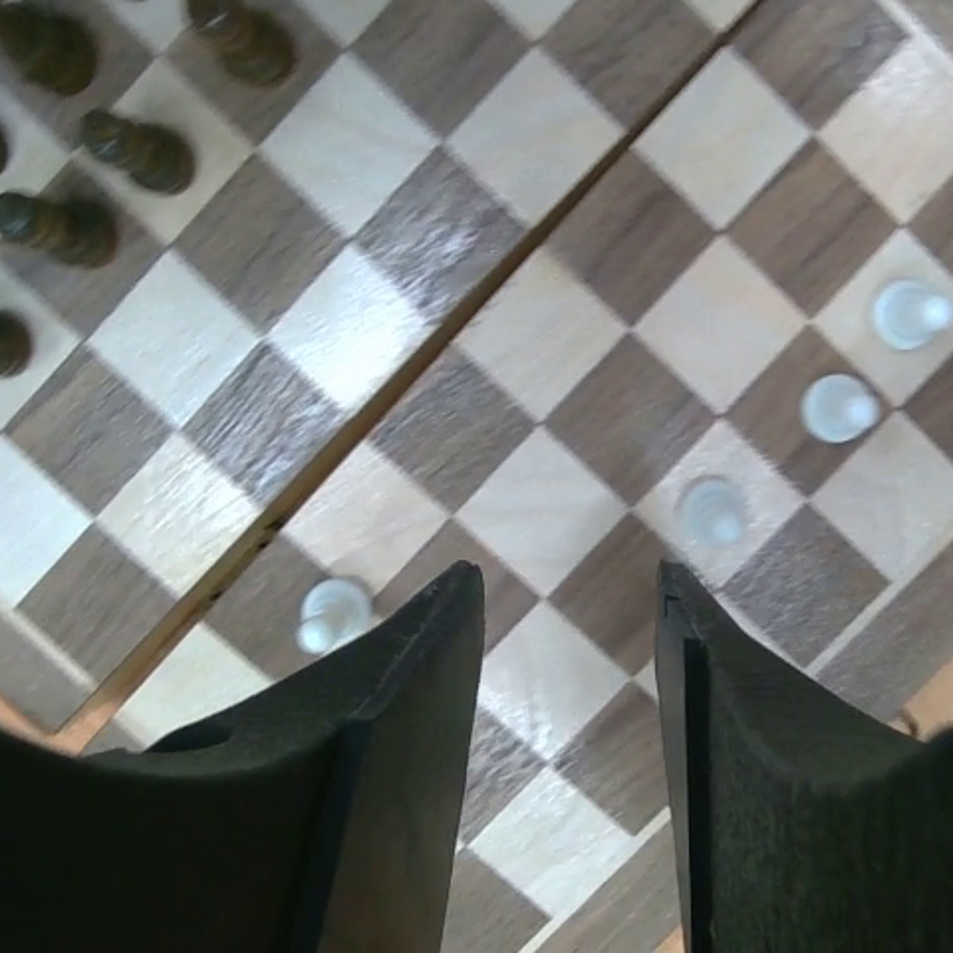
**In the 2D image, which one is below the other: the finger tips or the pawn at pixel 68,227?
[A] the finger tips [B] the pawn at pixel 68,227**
[A] the finger tips

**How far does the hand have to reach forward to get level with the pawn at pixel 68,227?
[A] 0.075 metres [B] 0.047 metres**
[A] 0.075 metres

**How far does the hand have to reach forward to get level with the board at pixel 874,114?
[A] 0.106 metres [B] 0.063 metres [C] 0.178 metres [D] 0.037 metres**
[A] 0.106 metres

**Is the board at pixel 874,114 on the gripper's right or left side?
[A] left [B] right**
[B] right

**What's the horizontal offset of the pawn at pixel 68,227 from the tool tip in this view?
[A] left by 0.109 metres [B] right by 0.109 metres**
[A] left by 0.109 metres

